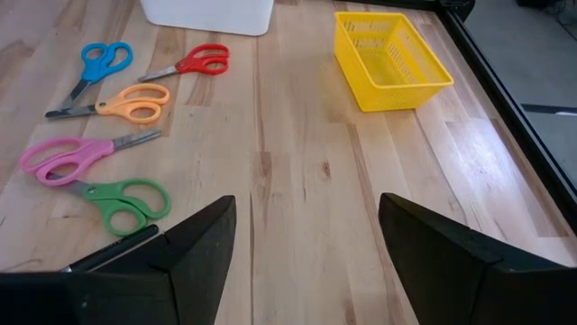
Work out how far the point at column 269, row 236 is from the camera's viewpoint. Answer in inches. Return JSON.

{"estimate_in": 10.8}

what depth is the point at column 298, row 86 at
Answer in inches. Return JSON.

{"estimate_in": 15.6}

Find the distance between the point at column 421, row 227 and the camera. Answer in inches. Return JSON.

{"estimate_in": 3.4}

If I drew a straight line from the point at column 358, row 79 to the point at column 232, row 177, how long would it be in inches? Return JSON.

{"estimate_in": 7.9}

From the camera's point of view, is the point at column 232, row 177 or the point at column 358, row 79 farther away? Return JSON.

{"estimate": "point at column 358, row 79"}

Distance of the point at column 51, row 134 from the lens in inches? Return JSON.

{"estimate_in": 11.8}

